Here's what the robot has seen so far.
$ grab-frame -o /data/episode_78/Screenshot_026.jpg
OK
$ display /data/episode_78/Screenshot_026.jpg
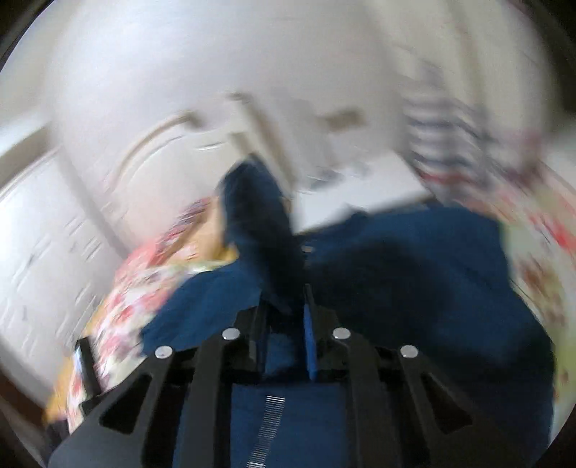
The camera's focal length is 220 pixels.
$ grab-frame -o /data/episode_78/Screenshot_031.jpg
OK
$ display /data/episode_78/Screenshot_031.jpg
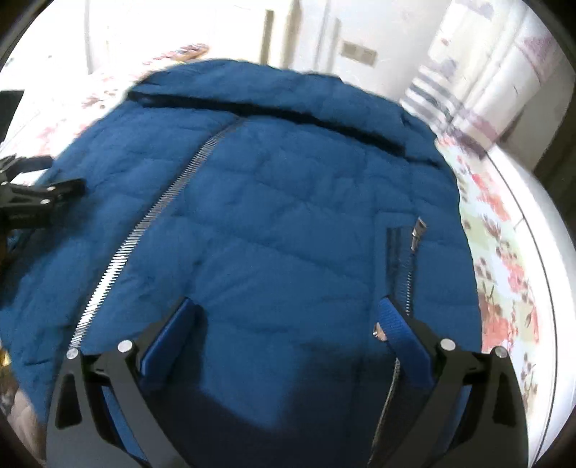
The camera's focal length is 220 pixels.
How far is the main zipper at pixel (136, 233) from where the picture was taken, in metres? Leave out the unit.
0.128
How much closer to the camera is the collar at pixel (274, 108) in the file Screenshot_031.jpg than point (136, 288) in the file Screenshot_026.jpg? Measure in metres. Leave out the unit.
0.246
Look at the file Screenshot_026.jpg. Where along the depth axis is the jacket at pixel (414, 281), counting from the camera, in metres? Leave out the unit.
0.190
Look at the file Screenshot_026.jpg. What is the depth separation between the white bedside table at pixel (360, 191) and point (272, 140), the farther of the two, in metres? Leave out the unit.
0.237
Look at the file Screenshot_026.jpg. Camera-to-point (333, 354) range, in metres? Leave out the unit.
0.074
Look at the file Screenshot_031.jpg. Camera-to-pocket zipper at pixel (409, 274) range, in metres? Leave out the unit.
0.142
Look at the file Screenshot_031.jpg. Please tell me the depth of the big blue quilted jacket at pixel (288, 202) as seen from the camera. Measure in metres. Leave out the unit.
0.160
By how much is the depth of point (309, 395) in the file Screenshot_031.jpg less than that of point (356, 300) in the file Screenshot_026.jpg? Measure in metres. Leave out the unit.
0.113
